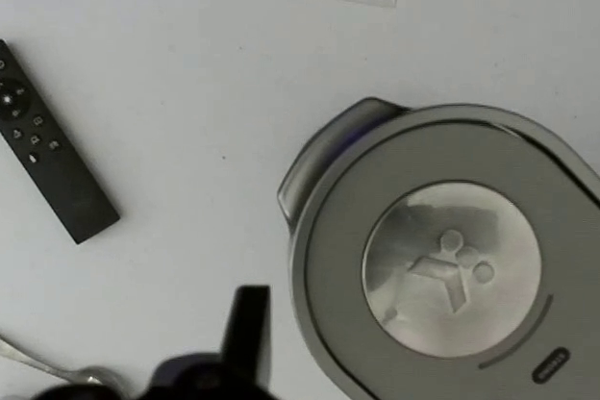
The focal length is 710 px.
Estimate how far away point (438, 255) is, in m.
0.242
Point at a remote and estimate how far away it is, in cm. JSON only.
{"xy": [10, 97], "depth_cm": 50.6}
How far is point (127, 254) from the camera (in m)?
0.550
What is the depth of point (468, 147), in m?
0.234
